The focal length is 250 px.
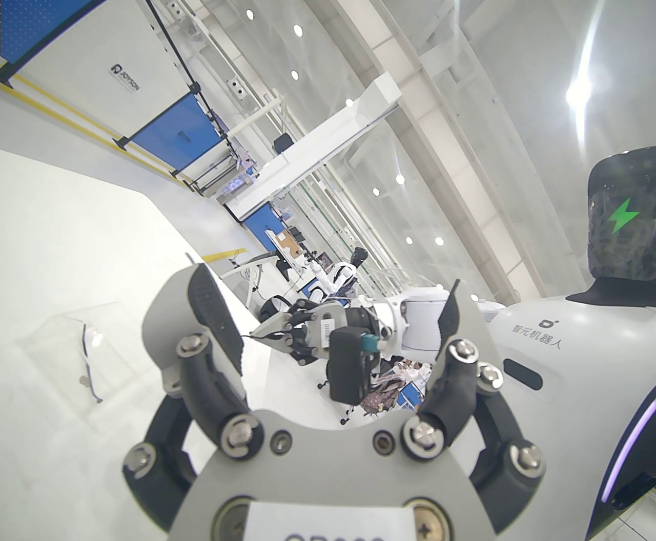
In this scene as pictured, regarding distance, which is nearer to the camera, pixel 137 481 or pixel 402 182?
pixel 137 481

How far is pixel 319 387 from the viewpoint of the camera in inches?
114.14

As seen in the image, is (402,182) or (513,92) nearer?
(513,92)

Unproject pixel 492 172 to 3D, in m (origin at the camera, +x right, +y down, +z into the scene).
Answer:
(2.309, -1.429, 3.478)

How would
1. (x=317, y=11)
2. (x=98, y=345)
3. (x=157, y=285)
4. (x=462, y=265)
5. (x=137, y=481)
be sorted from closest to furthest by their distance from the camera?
(x=137, y=481) < (x=98, y=345) < (x=157, y=285) < (x=317, y=11) < (x=462, y=265)

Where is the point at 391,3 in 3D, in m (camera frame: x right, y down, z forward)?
(0.764, -3.517, 2.962)

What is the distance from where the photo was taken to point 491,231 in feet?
12.728

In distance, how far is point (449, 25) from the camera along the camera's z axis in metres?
2.617

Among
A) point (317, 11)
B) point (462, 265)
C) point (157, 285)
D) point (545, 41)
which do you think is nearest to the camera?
point (157, 285)

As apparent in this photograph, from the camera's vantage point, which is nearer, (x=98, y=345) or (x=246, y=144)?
(x=98, y=345)

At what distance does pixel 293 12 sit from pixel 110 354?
589.0 cm

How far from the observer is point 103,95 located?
1.976 metres

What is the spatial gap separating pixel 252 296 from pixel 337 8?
13.705ft

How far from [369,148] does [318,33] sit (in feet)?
6.947

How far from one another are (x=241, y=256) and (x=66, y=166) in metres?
2.478

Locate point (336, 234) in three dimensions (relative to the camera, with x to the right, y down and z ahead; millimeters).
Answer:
(96, -919, 6143)

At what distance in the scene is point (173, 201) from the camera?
302.1 cm

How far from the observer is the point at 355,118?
4.243m

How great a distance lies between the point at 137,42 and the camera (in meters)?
1.771

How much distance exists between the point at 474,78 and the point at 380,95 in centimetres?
120.7

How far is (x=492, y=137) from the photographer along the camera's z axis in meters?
3.121

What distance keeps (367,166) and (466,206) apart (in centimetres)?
247.8

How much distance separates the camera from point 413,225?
17.744 feet
